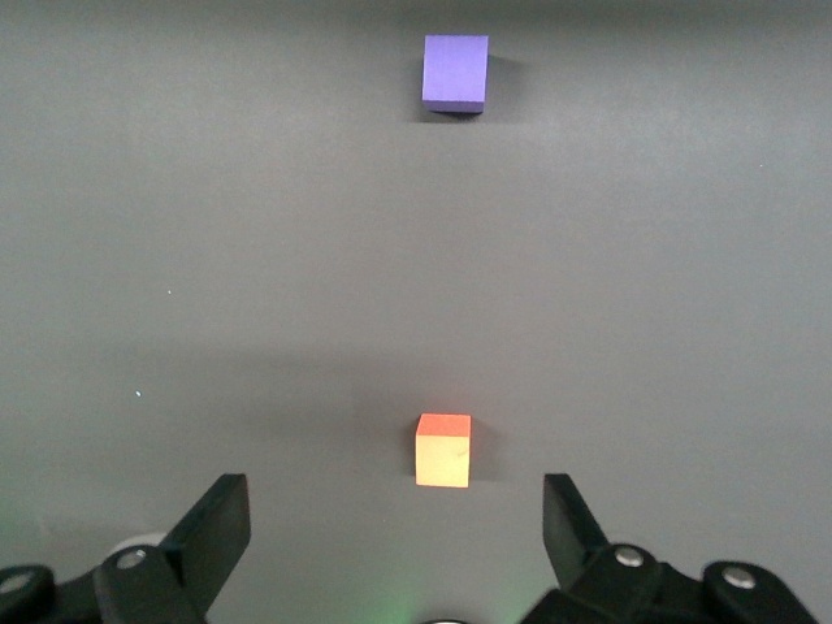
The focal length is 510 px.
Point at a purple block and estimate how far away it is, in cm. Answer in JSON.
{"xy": [455, 57], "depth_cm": 48.3}
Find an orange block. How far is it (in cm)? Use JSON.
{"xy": [443, 434], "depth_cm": 57.3}
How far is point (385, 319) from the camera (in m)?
0.606
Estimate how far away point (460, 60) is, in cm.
48.3
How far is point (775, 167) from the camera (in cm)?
52.1
